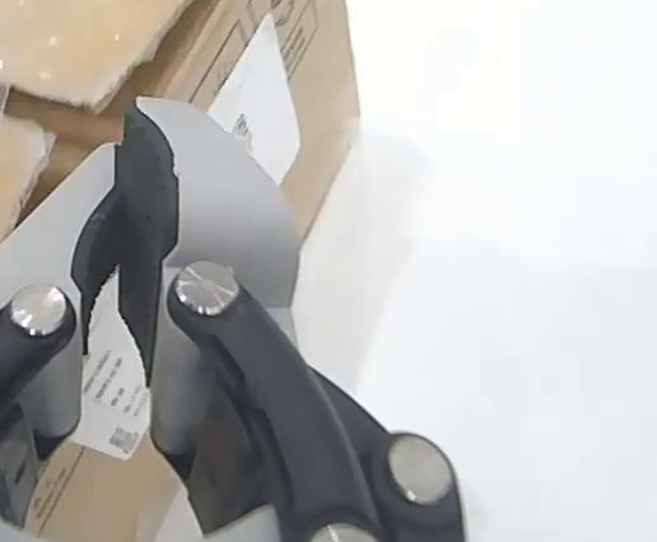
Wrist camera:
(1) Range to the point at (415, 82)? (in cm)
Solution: 31.9cm
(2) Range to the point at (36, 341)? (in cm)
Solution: 7.7cm
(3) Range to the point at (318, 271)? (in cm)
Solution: 29.2cm
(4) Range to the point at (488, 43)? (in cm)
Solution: 32.1cm
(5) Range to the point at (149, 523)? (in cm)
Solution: 24.4cm
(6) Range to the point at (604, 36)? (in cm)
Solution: 31.6cm
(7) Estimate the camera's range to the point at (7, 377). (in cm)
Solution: 7.3cm
